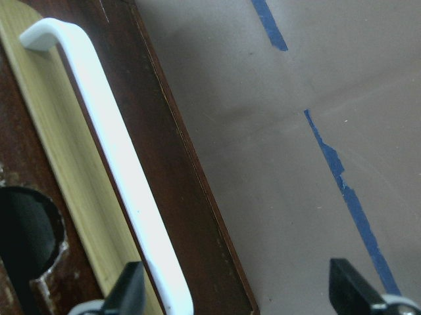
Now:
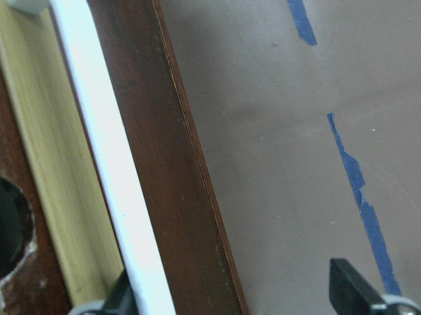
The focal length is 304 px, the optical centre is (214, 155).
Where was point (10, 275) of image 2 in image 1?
[50, 269]
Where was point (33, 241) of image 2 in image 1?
[65, 240]
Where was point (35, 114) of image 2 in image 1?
[56, 136]
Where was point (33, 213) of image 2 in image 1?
[62, 218]
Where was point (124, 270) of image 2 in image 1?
[141, 260]
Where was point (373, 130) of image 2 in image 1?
[346, 121]
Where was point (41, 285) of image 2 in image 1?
[76, 276]
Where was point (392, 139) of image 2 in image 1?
[362, 127]
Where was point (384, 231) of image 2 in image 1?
[365, 209]
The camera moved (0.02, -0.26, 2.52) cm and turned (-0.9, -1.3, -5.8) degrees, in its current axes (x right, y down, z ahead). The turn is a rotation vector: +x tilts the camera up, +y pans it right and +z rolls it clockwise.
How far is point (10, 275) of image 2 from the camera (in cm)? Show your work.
Match in image 1: (50, 269)
Lens distortion: small
With the camera's turn undone = (50, 269) rotated by (0.9, 1.3, 5.8) degrees = (49, 246)
Shift in x = 49 - 10 = 39 px
Pixels from centre = 49 - 214 = -165 px
Depth = (focal length * move right - pixels from centre * move ahead) / shift = (304 * 0.02 - (-165) * 2.52) / 39 = (6.08 - (-415.8)) / 39 = 421.88 / 39 = 10.8 cm
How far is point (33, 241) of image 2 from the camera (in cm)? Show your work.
Match in image 1: (65, 240)
Lens distortion: small
With the camera's turn undone = (65, 240) rotated by (0.9, 1.3, 5.8) degrees = (67, 219)
Shift in x = 67 - 33 = 34 px
Pixels from centre = 67 - 214 = -147 px
Depth = (focal length * move right - pixels from centre * move ahead) / shift = (304 * 0.02 - (-147) * 2.52) / 34 = (6.08 - (-370.44)) / 34 = 376.52 / 34 = 11.1 cm
